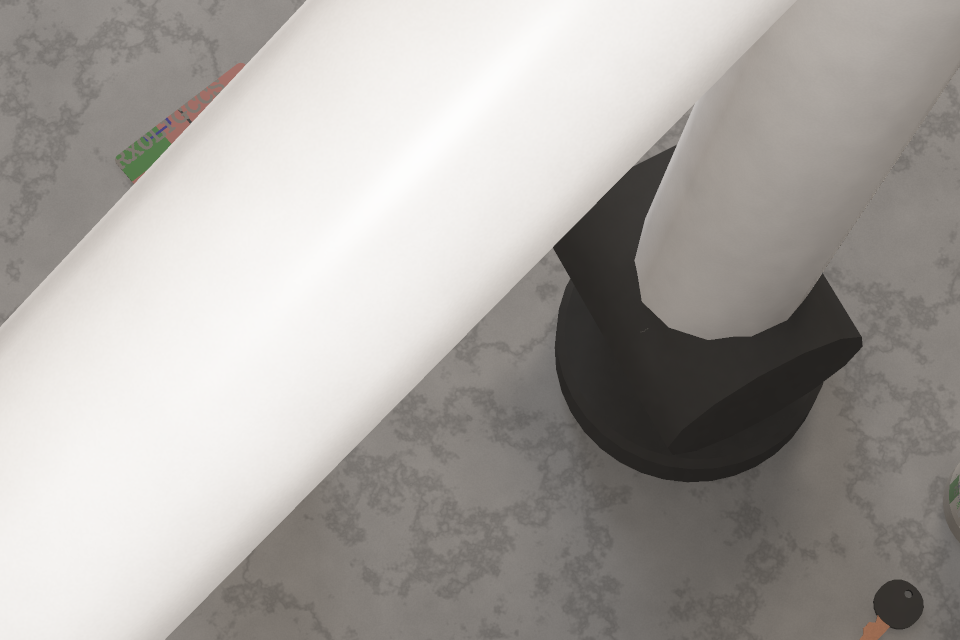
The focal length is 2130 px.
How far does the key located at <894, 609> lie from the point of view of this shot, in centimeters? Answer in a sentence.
Seen from the camera, the key located at <894, 609> lies at a depth of 103.1 centimetres.

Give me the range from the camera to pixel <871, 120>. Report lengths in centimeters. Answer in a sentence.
Pixel <871, 120> sits 72.8 centimetres from the camera.

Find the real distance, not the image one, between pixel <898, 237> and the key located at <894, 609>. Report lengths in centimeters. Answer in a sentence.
The segment joining pixel <898, 237> and the key located at <894, 609> has a length of 19.3 centimetres.

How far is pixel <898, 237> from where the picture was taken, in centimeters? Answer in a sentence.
Pixel <898, 237> sits 109.2 centimetres from the camera.

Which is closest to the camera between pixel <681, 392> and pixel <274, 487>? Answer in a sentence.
Of pixel <681, 392> and pixel <274, 487>, nearest the camera position is pixel <274, 487>.

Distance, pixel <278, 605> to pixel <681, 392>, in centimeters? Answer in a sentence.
The estimated distance from pixel <681, 392> to pixel <278, 605> is 23.7 centimetres.

